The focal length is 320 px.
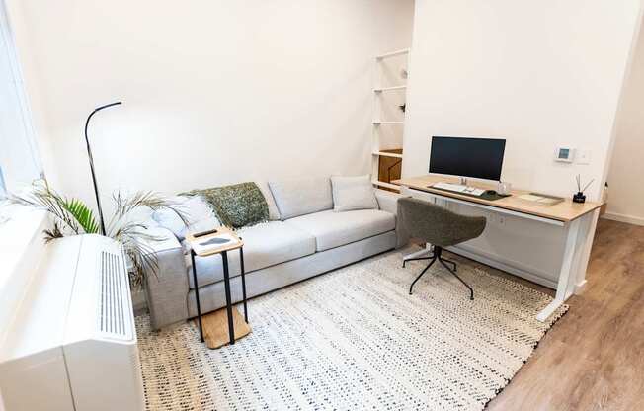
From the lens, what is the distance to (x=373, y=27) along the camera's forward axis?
382cm

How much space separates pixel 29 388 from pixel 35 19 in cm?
232

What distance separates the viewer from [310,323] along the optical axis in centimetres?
222

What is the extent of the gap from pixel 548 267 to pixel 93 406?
316 cm

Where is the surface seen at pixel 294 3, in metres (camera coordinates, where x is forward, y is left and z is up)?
(3.20, 0.27, 1.99)

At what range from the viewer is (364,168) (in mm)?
4172

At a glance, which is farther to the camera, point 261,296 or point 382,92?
point 382,92

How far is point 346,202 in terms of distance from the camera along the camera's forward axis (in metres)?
3.32

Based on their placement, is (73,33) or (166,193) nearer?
(73,33)

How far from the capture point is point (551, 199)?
246 centimetres

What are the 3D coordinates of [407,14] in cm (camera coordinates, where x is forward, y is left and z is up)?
(407, -107, 240)

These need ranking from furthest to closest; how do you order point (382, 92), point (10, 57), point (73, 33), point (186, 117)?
point (382, 92) > point (186, 117) > point (73, 33) > point (10, 57)

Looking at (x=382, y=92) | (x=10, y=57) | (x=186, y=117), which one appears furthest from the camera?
(x=382, y=92)

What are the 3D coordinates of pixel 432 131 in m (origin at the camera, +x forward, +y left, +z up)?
(3.36, -1.14, 0.76)

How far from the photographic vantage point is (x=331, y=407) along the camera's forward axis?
160cm

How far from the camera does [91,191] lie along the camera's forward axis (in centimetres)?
250

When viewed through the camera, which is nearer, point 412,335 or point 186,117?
point 412,335

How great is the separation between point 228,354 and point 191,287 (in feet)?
1.72

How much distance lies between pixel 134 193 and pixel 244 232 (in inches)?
37.4

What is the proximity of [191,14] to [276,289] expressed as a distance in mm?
2348

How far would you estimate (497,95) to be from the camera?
9.21 feet

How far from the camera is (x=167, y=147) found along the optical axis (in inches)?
108

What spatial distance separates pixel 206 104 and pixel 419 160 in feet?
7.29
